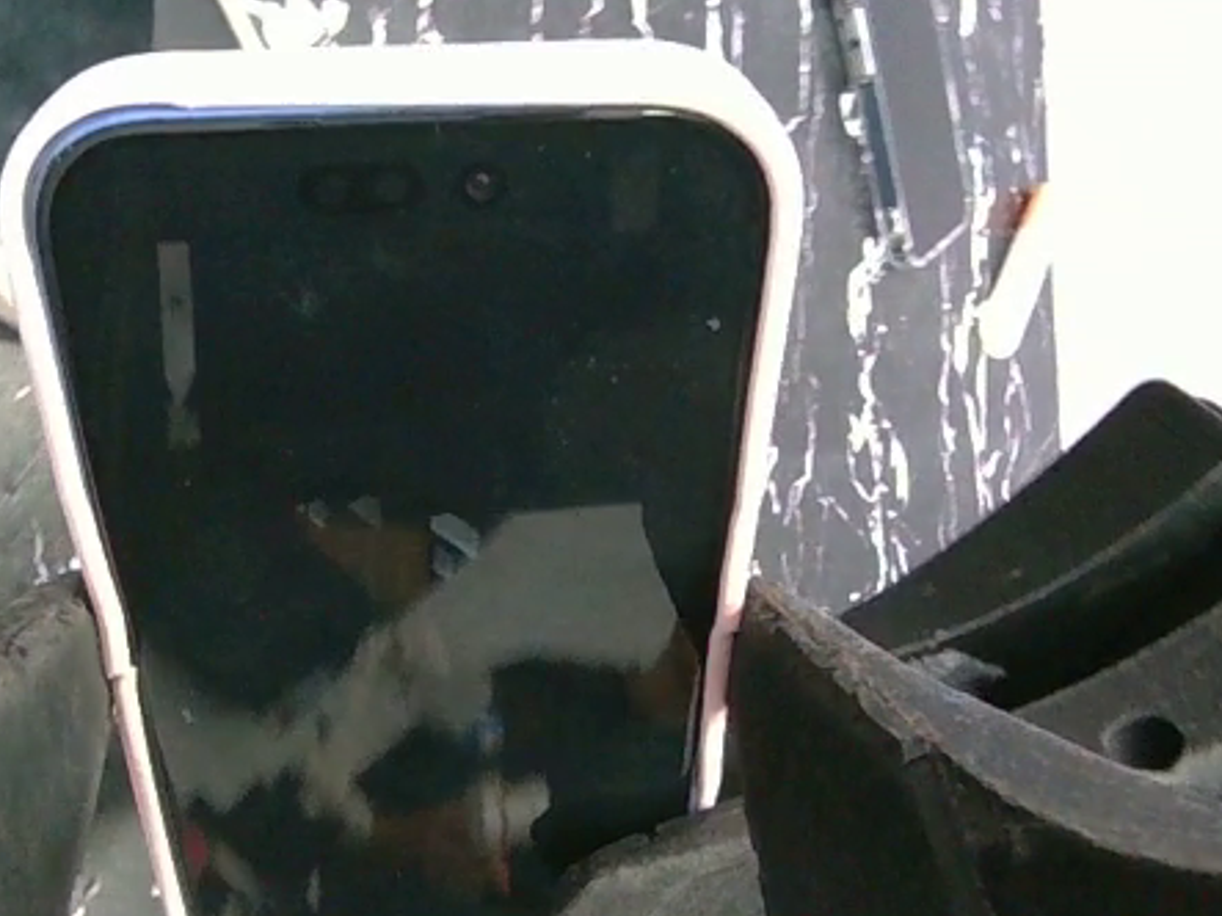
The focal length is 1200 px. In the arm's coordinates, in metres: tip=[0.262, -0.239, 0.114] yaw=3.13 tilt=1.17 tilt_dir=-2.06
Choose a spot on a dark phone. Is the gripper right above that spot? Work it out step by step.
Dark phone: at (412, 310)
Spot straight below the gripper: (417, 603)
Gap right in the picture ~ -0.030 m
Gap up in the picture ~ 0.029 m
Picture right, in the arm's axes = (cos(yaw), sin(yaw)) = (cos(3.13), sin(3.13)) = (-1.000, 0.012)
Picture up, in the arm's axes = (-sin(yaw), cos(yaw)) = (-0.012, -1.000)
Move = gap right * picture right + gap up * picture up = -0.030 * (-1.000, 0.012) + 0.029 * (-0.012, -1.000) = (0.030, -0.029) m
Target = tip + move = (0.262, -0.239) + (0.030, -0.029) = (0.292, -0.268) m
Length of the move = sqrt(0.030**2 + (-0.029)**2) = 0.042 m
Lined up (within 0.02 m)? 0.042 >= 0.02, so no
